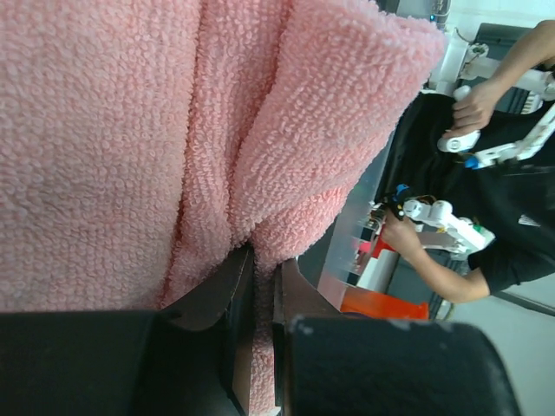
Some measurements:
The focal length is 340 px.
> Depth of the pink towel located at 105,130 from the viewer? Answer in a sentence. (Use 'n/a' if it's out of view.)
It's roughly 8.4 centimeters from the lens.
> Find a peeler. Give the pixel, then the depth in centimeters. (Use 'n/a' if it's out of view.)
n/a
